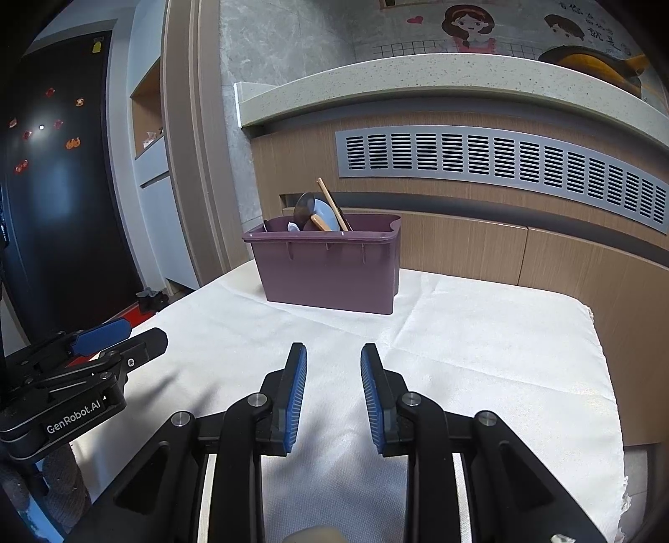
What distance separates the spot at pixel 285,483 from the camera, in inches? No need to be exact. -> 5 in.
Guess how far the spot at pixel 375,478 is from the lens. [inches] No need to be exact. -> 5 in.
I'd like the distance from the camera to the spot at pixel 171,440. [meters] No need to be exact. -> 0.05 m.
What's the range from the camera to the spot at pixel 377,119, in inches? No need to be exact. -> 13 in.
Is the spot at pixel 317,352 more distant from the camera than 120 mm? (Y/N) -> Y.
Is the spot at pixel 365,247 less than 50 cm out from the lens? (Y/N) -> Y.
